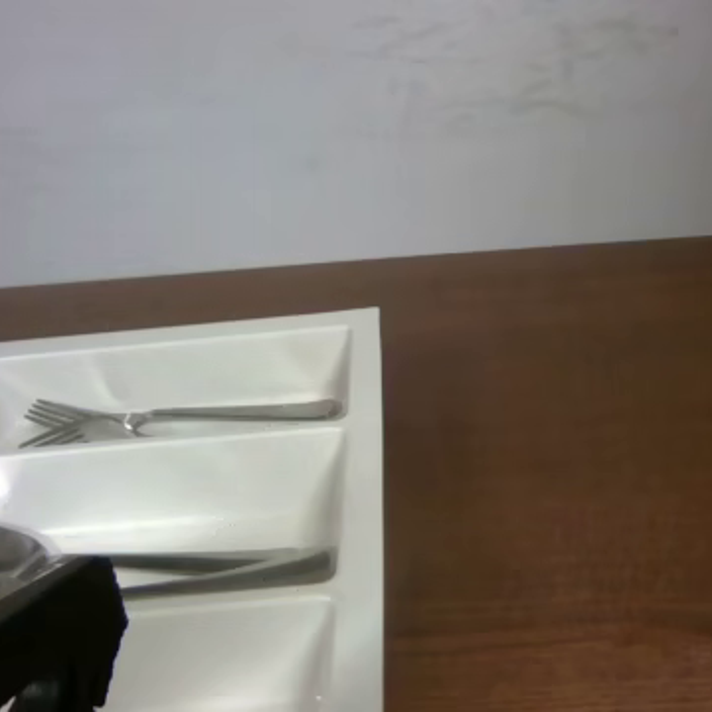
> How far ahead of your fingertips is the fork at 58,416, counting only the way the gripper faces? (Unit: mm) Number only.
283
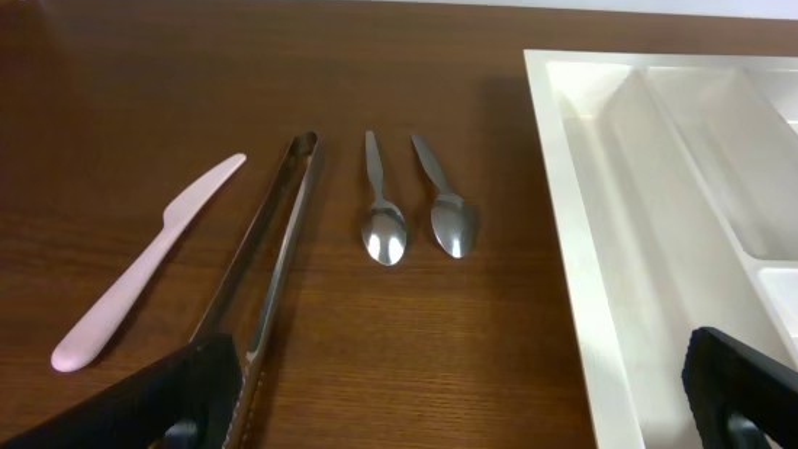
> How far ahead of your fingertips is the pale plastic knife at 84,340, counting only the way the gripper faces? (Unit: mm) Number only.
109
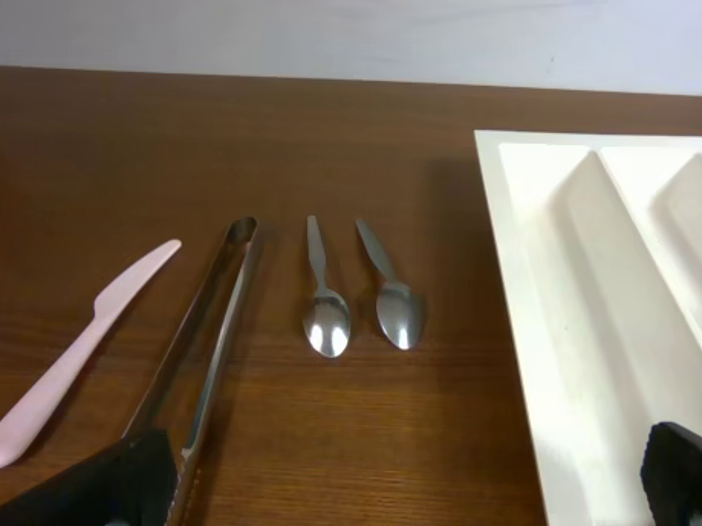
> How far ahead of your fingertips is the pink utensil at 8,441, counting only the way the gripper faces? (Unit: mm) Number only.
107
